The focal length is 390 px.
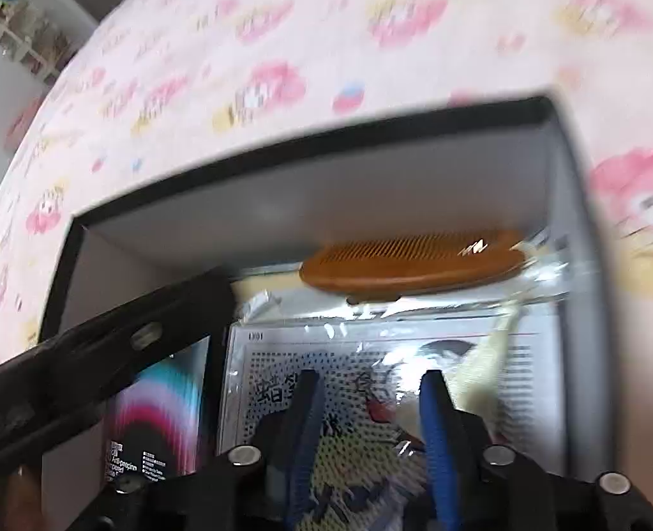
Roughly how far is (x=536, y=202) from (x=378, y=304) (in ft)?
0.29

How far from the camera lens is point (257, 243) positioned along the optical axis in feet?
0.77

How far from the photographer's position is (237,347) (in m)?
0.21

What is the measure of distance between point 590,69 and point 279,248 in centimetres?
24.1

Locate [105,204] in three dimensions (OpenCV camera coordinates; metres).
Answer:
(-0.138, -0.038, 0.215)

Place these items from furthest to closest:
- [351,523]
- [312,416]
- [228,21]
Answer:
[228,21], [351,523], [312,416]

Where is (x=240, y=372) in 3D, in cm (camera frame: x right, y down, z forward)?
(-4.6, 5.5, 19.9)

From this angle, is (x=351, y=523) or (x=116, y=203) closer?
(x=351, y=523)

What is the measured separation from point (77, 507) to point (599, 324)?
30.1 centimetres

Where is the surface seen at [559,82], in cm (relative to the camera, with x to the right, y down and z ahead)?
(14.9, -12.4, 20.6)

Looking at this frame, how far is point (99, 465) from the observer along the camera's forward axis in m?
0.21

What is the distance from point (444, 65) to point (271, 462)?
28.3cm

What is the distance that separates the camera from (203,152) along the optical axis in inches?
13.45

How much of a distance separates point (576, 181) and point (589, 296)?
1.38 inches

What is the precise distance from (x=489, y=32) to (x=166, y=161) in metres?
0.32

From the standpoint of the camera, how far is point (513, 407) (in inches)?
5.21

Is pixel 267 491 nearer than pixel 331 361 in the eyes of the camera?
Yes

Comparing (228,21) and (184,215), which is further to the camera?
(228,21)

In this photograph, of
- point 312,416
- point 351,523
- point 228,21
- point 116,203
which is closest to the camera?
point 312,416

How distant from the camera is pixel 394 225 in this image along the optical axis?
0.647 feet

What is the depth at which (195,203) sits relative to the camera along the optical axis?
20.1 centimetres

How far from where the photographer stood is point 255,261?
257 millimetres

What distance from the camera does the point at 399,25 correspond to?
11.87 inches
